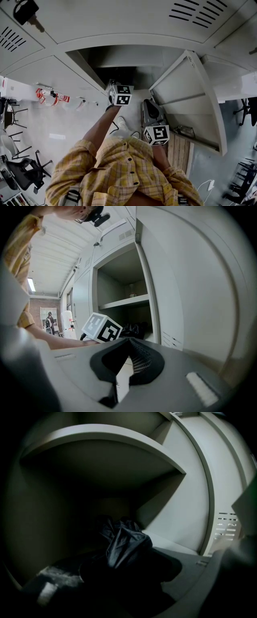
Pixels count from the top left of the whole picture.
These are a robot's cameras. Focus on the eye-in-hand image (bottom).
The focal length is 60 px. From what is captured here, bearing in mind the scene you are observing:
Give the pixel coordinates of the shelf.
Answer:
(100, 434)

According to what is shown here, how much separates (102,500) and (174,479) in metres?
0.347

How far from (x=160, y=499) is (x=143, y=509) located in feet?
0.348

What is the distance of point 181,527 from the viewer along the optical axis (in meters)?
0.133

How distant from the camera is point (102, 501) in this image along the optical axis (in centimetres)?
33.1

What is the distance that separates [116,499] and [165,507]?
280 mm

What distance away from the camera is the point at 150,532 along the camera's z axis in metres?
0.256

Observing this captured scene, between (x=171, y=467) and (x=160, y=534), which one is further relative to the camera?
(x=160, y=534)

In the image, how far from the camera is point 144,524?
293 millimetres

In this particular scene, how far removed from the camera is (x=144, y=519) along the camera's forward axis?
288 millimetres

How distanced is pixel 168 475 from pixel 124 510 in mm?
301

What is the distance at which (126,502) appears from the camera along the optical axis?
388 millimetres

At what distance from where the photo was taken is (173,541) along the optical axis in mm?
155

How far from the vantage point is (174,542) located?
151 mm

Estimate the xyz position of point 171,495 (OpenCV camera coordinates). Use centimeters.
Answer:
(12.2, -5.8, 15.1)

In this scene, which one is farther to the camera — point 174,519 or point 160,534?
point 160,534

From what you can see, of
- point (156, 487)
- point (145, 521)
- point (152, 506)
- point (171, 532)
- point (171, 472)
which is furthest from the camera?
point (145, 521)

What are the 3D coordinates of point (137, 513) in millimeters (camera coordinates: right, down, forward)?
(43, -11, 343)

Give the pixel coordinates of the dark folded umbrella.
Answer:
[125,542]
